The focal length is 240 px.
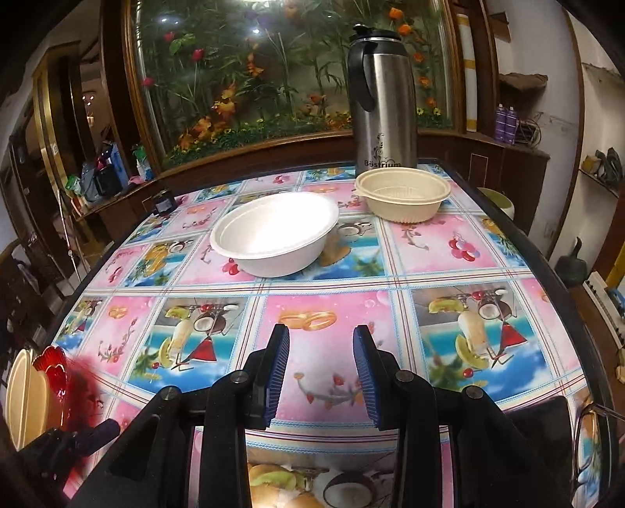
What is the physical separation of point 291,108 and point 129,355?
1279mm

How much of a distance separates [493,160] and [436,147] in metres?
0.33

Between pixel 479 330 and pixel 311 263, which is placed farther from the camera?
pixel 311 263

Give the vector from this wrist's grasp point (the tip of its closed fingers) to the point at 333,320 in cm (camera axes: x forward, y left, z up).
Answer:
(8.9, -1.2, -1.0)

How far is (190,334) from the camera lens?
0.22 meters

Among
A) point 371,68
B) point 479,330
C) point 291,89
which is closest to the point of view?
point 479,330

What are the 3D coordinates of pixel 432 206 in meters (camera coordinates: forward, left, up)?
(0.289, -0.151, 0.084)

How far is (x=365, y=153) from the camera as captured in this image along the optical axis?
1.329 feet

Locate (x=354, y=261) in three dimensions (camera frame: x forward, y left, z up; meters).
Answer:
(0.277, -0.041, 0.009)

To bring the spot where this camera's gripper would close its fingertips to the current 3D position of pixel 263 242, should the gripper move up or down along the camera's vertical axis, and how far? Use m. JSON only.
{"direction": "up", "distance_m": 0.072}

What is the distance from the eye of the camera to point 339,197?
0.41 metres

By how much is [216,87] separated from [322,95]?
582 millimetres

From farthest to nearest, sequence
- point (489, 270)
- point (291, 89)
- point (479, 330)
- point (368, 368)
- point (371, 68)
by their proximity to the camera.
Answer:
point (291, 89)
point (371, 68)
point (489, 270)
point (479, 330)
point (368, 368)

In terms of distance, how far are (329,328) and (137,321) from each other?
0.823ft

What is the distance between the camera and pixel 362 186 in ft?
1.14

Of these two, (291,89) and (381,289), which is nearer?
(381,289)

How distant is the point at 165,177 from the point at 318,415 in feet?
5.09

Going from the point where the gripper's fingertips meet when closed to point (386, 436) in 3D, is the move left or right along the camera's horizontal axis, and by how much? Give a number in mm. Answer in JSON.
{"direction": "right", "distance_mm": 46}

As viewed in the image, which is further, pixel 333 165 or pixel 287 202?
pixel 333 165

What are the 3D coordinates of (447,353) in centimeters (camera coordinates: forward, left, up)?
(17.1, -10.7, -7.0)

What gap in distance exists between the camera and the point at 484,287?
0.701ft

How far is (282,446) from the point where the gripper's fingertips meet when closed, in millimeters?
93

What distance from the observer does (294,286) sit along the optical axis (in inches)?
10.20

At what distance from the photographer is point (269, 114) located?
108.0 centimetres

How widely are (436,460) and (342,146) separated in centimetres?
125.0

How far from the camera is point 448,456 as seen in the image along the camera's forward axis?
10.8 cm

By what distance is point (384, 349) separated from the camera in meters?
0.19
